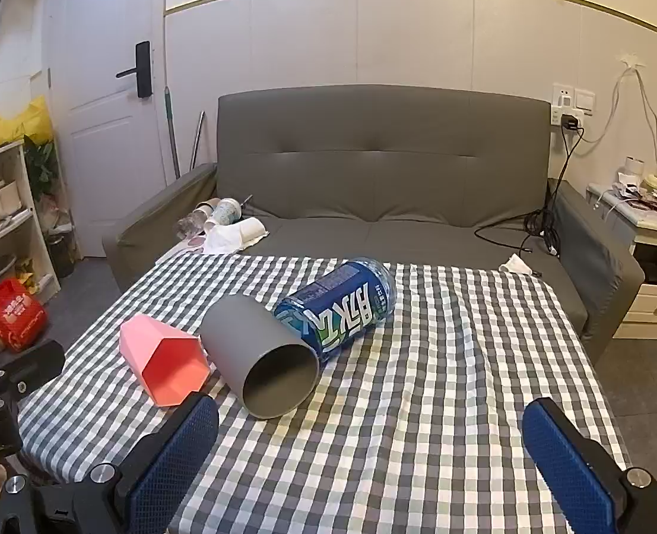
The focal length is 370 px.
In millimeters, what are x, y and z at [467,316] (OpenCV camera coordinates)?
(148, 53, 370)

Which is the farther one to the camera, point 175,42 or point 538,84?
point 175,42

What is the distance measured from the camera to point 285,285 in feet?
1.52

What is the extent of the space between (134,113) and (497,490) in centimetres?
177.2

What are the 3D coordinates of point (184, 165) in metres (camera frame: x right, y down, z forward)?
(-0.620, -0.436, 1.444)

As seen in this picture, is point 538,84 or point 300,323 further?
point 538,84

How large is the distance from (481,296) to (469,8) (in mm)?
1092

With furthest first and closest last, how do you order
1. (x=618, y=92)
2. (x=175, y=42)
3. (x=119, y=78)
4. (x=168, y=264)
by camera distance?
(x=119, y=78), (x=175, y=42), (x=618, y=92), (x=168, y=264)

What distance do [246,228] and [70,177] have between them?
138.8 cm

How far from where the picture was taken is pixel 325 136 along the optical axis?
1.16m

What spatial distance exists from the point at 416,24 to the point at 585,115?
677 millimetres

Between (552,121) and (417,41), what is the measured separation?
53.4 centimetres

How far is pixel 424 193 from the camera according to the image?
3.730ft

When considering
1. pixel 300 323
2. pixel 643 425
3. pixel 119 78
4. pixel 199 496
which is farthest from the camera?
pixel 119 78

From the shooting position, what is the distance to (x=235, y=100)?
119.3cm

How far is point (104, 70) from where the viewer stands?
130.5 centimetres

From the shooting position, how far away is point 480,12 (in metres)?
0.94

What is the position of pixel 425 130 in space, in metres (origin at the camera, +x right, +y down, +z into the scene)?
(0.297, -0.439, 1.080)

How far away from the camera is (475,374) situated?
0.30 metres

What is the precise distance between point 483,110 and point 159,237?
1.08 meters

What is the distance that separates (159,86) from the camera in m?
1.30

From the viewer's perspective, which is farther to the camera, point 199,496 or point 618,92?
point 618,92

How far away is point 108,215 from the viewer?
1.68 meters
